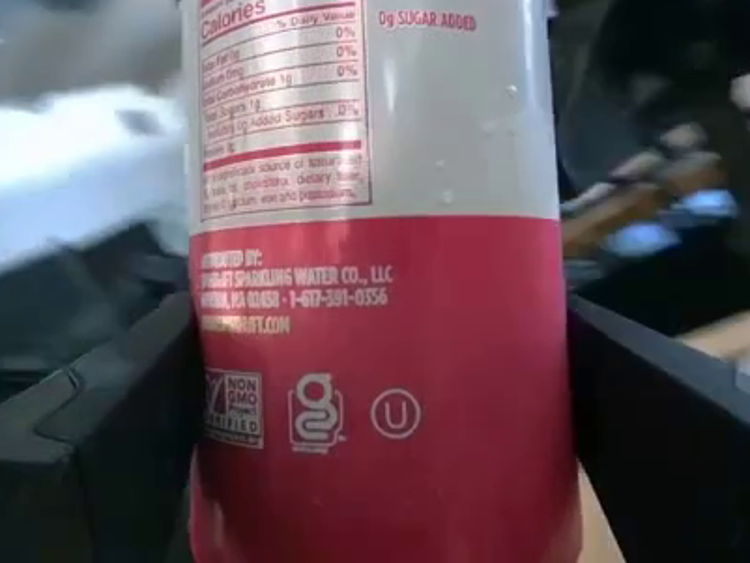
the can @ (386, 457) sideways correction: Left by 0.004 m.
